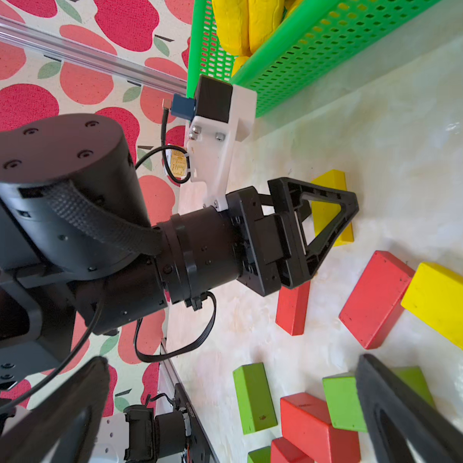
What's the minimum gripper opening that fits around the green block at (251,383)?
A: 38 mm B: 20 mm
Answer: A
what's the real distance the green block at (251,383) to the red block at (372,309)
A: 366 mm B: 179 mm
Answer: B
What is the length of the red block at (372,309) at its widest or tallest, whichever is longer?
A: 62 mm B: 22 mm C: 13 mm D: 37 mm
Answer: A
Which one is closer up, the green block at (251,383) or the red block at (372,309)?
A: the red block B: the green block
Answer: A
